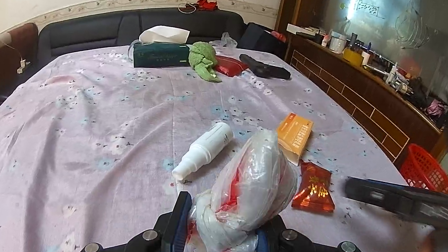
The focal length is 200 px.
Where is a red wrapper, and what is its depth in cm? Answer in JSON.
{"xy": [313, 196], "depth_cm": 19.5}
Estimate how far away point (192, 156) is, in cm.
21.4
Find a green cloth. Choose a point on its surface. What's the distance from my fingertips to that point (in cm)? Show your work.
Where the fingertips would meet: pixel (219, 197), depth ≈ 13.1 cm
Green cloth: pixel (202, 55), depth ≈ 44.4 cm
Forward = object depth - fingertip depth = 44.4 - 13.1 = 31.3 cm
Right of the fingertips ≈ -4.3 cm
Down from the fingertips ≈ -25.3 cm
Total distance = √(forward² + right² + down²) = √(31.3² + (-4.3)² + (-25.3)²) = 40.5 cm
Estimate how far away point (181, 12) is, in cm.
125.9
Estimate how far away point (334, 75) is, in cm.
83.9
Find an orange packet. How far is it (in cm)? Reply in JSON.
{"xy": [293, 131], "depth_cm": 28.2}
